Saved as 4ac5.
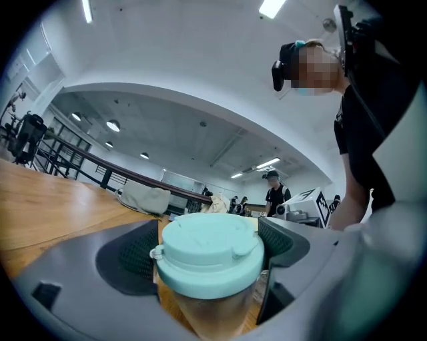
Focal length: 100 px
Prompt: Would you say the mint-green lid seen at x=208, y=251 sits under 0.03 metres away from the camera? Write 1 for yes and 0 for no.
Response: 0

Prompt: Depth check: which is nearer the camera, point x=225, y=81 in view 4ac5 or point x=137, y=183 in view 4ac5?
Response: Point x=137, y=183 in view 4ac5

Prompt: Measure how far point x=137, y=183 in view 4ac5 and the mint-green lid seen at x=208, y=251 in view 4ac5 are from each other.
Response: 0.79 metres

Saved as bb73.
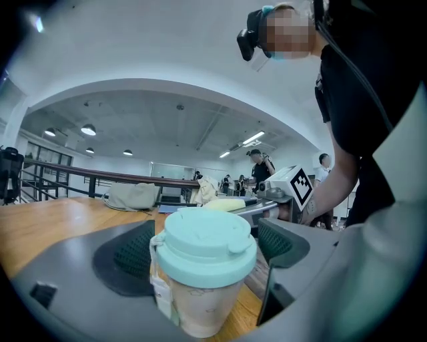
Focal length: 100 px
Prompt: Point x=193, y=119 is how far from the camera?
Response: 3.54 metres

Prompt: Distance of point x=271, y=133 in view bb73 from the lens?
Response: 3.52 metres

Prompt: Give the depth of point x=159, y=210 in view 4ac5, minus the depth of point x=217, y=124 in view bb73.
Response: -3.17 metres

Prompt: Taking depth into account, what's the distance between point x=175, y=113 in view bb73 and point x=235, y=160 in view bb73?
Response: 4.20 metres

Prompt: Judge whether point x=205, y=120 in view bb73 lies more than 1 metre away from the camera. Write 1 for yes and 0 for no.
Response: 1

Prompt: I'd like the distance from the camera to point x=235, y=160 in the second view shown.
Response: 6.07 metres

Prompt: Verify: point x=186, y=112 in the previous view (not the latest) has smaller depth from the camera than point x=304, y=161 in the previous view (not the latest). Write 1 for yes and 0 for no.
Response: 0

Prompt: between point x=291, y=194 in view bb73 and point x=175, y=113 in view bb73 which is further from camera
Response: Point x=175, y=113 in view bb73

